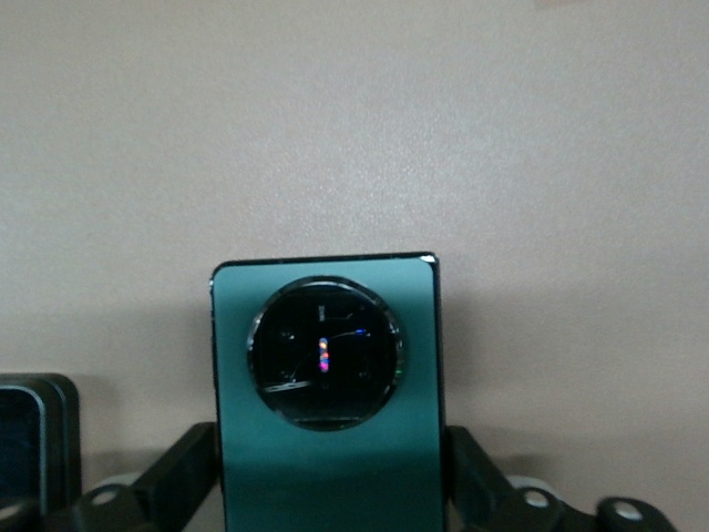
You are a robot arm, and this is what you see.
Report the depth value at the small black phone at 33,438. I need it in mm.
That's 130 mm.

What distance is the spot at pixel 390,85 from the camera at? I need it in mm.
Depth: 138 mm.

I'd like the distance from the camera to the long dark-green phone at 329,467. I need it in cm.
That's 12.6 cm.

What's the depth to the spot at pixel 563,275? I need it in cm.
Depth: 13.9 cm.

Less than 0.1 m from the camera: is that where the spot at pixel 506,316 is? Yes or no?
No.

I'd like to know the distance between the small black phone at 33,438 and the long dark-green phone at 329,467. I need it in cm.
The distance is about 9.1 cm.

